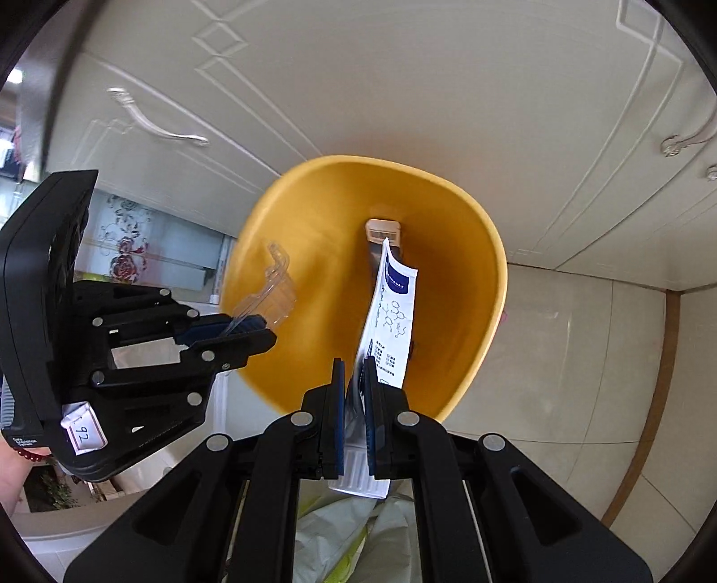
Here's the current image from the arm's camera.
Estimate depth: pixel [391, 450].
Answer:
0.068 metres
Next, the distance between pixel [567, 336] and pixel [220, 402].
Answer:
1.071 metres
What's the as-the-crow-flies distance from pixel [309, 341] to pixel [391, 450]?
Answer:
0.277 metres
